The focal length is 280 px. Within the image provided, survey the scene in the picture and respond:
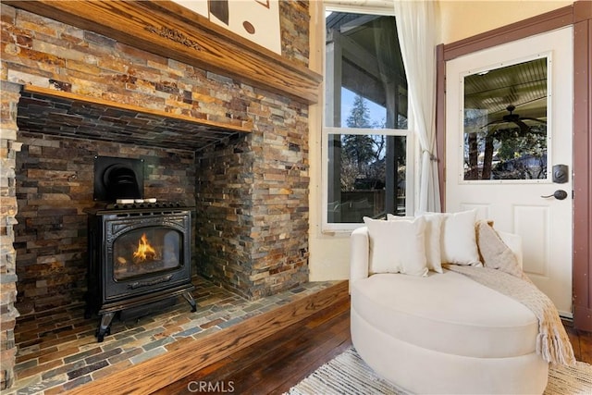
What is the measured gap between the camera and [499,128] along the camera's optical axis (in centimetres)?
256

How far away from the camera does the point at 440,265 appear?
1.85m

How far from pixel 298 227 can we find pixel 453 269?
124 cm

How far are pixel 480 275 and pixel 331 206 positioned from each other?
4.67ft

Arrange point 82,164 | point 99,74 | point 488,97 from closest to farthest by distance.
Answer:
point 99,74 < point 82,164 < point 488,97

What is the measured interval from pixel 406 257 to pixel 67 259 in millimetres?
2331

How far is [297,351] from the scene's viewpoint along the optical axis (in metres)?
1.79

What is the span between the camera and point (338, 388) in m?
1.44

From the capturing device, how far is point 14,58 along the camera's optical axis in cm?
125

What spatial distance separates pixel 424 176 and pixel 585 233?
122 centimetres

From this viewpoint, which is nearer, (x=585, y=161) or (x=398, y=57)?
(x=585, y=161)

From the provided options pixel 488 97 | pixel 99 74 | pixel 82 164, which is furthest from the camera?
pixel 488 97

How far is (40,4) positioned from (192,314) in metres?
1.83

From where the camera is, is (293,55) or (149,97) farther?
(293,55)

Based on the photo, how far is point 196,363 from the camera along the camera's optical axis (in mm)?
1607

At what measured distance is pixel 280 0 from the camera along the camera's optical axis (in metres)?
2.33

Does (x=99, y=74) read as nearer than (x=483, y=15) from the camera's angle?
Yes

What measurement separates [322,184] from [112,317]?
6.34 feet

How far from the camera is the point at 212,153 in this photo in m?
2.53

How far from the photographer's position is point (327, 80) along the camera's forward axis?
2.81 meters

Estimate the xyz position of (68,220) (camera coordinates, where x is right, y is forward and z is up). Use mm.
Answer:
(-1611, 2008, -164)

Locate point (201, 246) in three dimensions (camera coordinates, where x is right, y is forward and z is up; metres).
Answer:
(-0.90, 2.69, -0.47)

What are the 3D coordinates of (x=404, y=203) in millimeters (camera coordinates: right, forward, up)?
(1165, 3033, -69)
